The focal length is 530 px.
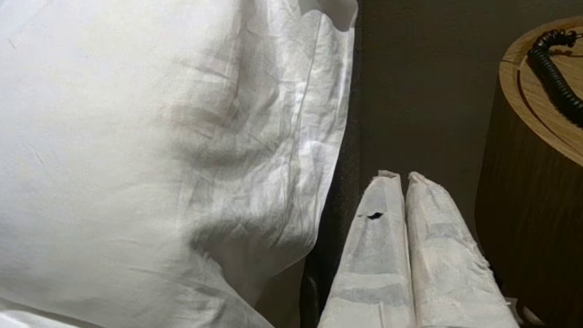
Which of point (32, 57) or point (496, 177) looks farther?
point (496, 177)

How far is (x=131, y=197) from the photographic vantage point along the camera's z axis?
27.5cm

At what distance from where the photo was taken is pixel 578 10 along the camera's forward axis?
0.670 metres

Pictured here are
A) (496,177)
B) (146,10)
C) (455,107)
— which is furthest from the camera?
(455,107)

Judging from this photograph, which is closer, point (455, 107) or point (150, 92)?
point (150, 92)

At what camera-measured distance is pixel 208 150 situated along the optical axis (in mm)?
314

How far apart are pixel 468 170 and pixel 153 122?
0.642 metres

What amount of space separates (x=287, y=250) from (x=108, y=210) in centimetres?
12.7

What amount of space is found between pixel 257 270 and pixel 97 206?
0.111 meters

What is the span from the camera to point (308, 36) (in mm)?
427

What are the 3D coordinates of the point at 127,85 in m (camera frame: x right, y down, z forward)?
(-0.089, -0.042, 0.310)

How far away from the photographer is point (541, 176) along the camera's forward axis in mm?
378

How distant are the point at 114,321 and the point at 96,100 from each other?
0.388ft

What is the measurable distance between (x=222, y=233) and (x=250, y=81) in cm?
12.4

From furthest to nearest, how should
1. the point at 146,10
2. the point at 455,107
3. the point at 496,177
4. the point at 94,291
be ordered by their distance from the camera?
the point at 455,107, the point at 496,177, the point at 146,10, the point at 94,291

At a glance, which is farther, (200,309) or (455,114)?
(455,114)

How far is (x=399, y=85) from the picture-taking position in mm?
770

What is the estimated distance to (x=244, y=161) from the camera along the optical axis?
34.4 centimetres

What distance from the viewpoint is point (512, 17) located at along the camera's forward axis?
690 millimetres

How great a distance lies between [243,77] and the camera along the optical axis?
1.199ft

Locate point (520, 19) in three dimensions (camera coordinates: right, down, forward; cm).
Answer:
(30.4, -19.2, 68.9)

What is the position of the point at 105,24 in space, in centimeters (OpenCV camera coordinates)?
(-10.8, -8.1, 33.7)

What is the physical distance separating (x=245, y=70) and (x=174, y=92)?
0.068m
